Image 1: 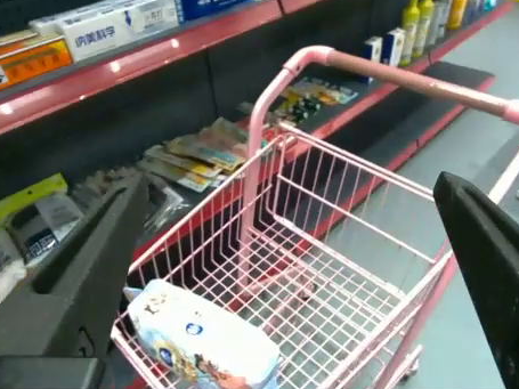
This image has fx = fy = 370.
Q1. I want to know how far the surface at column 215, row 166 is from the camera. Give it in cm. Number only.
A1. 103

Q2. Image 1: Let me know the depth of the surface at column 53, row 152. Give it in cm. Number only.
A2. 93

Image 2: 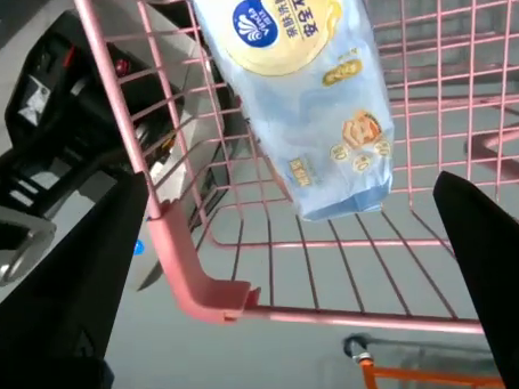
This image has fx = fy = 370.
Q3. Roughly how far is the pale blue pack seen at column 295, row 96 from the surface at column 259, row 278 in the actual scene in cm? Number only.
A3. 96

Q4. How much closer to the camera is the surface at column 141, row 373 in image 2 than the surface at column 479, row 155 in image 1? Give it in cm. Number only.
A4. 32

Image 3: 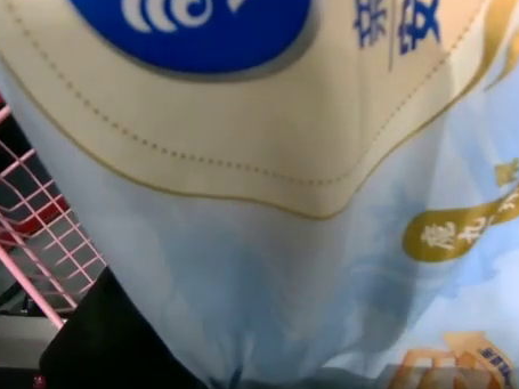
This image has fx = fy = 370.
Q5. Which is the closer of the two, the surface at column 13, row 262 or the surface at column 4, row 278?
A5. surface at column 13, row 262

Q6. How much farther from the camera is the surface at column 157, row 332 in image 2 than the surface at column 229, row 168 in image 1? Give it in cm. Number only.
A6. 29

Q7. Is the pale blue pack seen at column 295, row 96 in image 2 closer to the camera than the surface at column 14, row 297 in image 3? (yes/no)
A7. Yes.

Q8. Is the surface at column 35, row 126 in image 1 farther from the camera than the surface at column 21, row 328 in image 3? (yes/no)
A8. Yes.

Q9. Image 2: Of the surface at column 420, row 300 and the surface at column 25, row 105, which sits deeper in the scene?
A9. surface at column 420, row 300

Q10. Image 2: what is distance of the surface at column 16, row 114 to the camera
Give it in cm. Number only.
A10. 78

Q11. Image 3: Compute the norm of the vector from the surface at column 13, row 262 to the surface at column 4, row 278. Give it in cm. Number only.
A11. 75

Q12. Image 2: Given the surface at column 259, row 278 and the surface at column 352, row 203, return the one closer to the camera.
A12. surface at column 352, row 203

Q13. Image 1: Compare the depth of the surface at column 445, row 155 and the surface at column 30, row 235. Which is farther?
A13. surface at column 445, row 155

